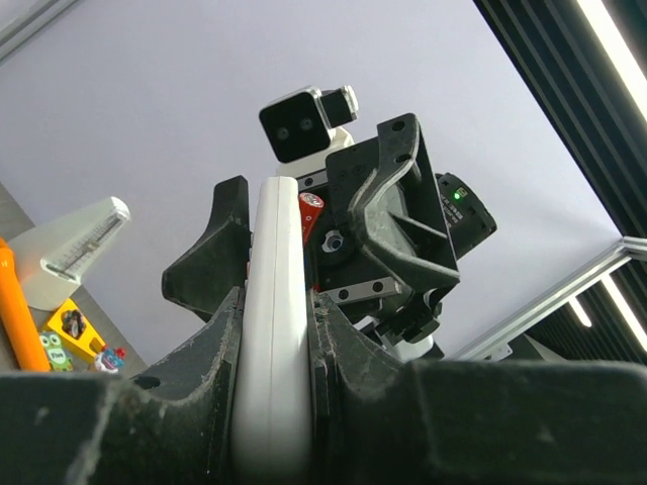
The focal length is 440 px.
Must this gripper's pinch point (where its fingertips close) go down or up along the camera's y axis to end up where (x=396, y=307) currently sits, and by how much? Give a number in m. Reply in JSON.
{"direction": "down", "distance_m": 0.032}

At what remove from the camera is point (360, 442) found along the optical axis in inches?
2.29

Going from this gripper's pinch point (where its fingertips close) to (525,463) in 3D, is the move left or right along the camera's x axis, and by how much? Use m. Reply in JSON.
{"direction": "right", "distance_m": 0.029}

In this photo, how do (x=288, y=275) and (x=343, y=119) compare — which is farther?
(x=343, y=119)

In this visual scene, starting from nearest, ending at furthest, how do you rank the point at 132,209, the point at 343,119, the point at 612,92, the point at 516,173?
1. the point at 343,119
2. the point at 132,209
3. the point at 516,173
4. the point at 612,92

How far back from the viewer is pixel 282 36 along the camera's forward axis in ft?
2.705

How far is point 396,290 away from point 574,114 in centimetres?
287.5

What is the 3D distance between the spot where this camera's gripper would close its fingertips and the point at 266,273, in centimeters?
2.5

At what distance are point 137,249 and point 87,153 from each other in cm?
20.9

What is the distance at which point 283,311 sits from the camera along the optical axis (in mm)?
112

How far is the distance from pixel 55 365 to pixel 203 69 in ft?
1.886

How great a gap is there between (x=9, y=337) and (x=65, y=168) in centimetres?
38.7

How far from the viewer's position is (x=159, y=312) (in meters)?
0.859

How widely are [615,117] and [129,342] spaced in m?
2.615

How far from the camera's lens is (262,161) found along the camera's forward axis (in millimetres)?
847

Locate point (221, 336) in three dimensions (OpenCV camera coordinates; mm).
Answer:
(-23, 21, 97)

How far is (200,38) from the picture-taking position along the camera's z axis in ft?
2.652

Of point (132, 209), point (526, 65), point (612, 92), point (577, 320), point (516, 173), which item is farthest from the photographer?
point (577, 320)

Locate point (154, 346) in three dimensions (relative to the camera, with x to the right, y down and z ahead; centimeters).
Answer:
(-34.7, 21.2, 86.5)

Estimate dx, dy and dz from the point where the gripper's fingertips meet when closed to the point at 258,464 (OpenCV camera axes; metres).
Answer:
(0.003, 0.023, -0.068)

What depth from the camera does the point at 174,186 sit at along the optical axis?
2.738ft

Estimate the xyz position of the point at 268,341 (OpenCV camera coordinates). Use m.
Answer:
(-0.013, 0.023, 0.102)

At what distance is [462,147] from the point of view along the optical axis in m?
0.886

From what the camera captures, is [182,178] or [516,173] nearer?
[182,178]

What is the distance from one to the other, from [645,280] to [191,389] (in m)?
3.812

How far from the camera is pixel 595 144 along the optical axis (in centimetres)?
262.9

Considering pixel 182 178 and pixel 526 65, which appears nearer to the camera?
pixel 182 178
